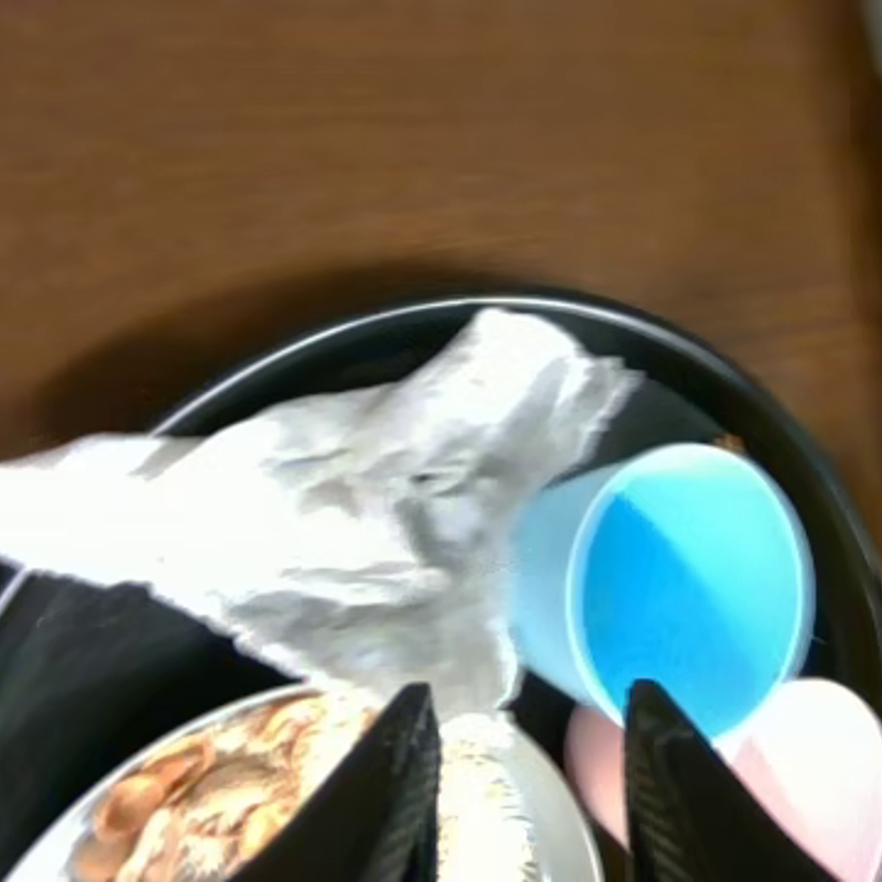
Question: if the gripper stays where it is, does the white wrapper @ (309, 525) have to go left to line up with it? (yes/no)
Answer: no

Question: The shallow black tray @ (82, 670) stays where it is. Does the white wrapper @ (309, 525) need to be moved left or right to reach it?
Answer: left

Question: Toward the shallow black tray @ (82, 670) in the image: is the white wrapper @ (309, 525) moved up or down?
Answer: down

